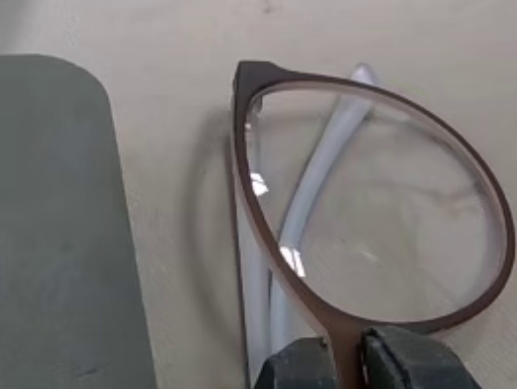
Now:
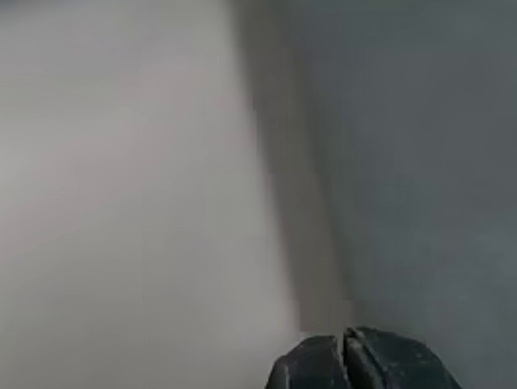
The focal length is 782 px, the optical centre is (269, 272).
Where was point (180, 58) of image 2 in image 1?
out of view
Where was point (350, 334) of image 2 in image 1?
on the gripper
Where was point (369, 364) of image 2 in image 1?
on the gripper
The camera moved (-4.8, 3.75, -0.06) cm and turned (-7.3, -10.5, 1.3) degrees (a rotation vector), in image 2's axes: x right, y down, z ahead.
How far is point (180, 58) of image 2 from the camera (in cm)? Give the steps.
Same point in image 1: out of view, so can't triangulate
Depth ≈ 15.0 cm
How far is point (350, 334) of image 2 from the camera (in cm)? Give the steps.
Same point in image 1: it moves with the camera, so can't triangulate
Depth ≈ 9.5 cm
